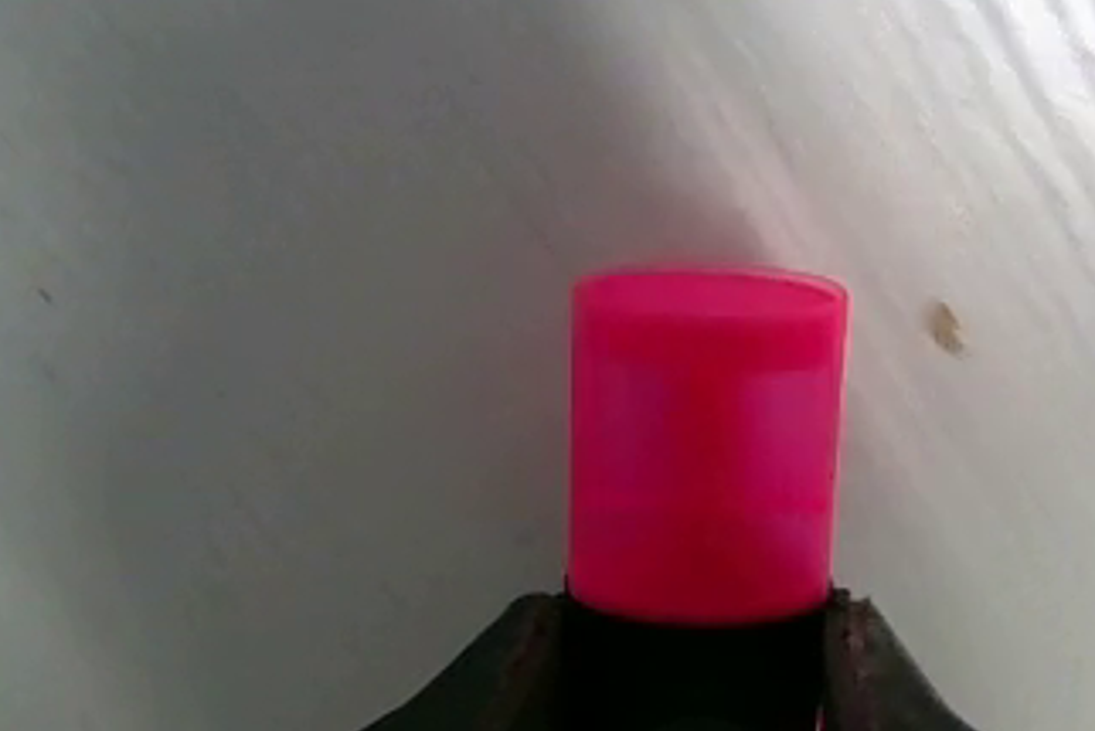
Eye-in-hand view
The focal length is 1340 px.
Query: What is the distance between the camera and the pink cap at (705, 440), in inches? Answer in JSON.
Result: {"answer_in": 4.9}
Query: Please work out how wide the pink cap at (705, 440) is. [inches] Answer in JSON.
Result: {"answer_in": 1.0}
